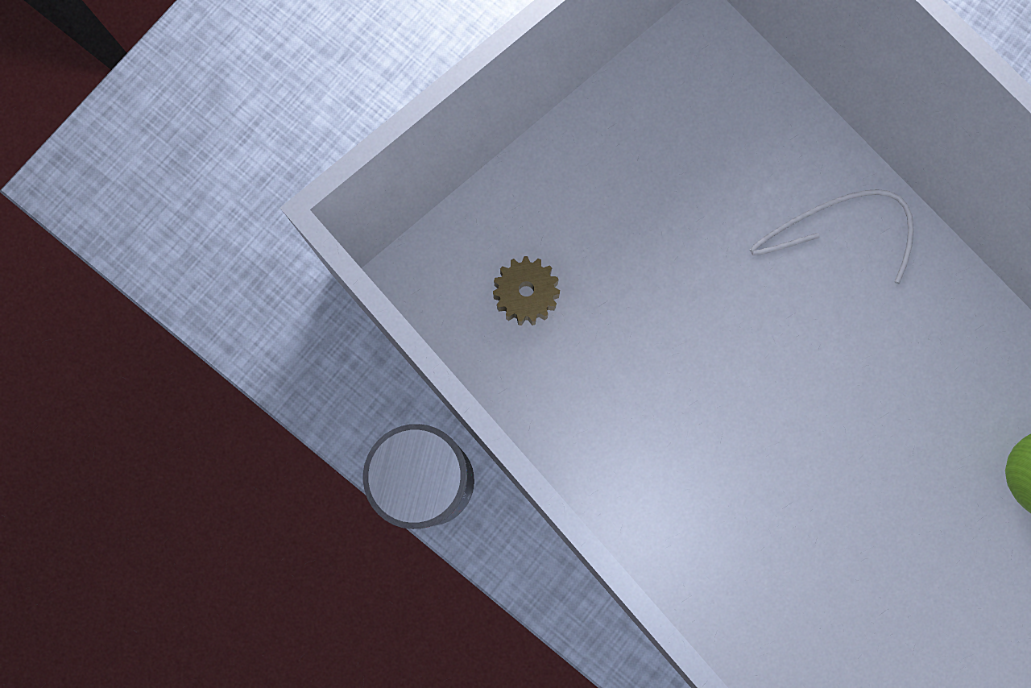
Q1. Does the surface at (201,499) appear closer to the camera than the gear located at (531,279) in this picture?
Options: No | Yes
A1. No

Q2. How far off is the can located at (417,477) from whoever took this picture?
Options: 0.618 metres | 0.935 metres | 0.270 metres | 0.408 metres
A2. 0.618 metres

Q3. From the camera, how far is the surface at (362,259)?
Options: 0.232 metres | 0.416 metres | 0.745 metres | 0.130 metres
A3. 0.745 metres

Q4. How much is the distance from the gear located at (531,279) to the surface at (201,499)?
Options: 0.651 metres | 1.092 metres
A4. 1.092 metres

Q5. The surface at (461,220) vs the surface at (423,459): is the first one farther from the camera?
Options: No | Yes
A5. Yes

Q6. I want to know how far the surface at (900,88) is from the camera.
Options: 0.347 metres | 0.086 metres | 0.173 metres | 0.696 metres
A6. 0.696 metres

